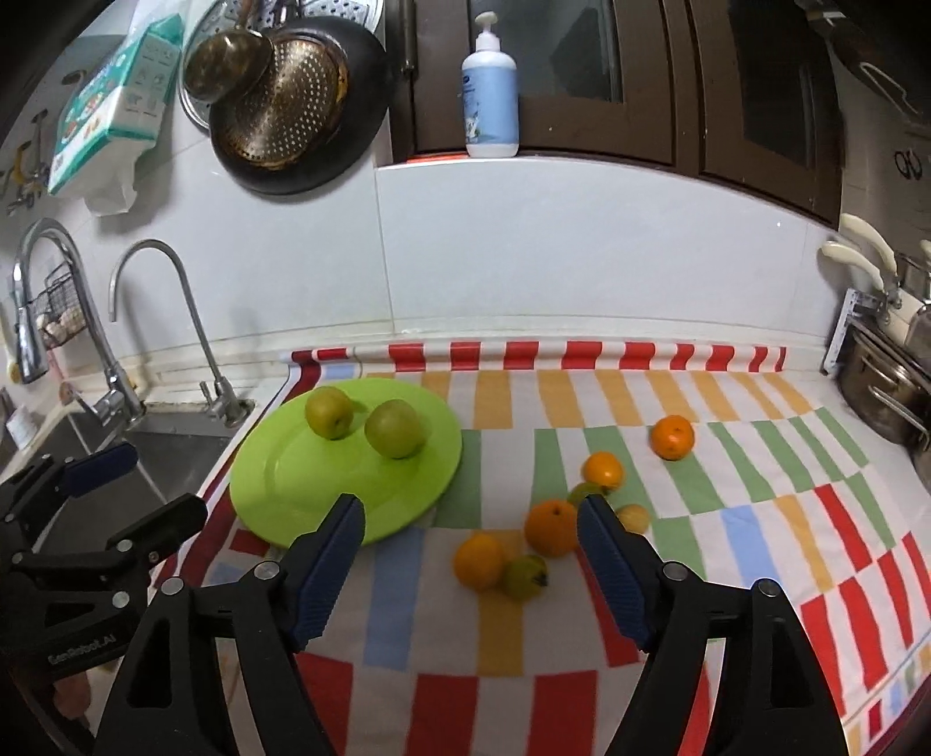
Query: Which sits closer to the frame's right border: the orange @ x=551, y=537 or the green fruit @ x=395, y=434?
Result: the orange
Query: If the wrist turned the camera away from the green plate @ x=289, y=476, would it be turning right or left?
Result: right
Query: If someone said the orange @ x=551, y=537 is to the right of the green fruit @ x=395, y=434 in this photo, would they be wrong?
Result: no
